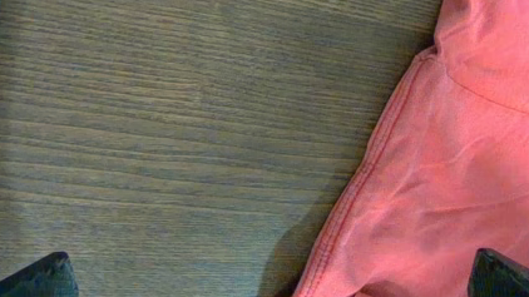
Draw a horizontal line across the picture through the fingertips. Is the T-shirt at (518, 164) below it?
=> no
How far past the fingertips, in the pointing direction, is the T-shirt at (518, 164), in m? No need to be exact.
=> 0.14
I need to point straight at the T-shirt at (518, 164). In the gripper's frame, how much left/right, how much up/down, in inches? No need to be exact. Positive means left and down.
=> (-6, 2)
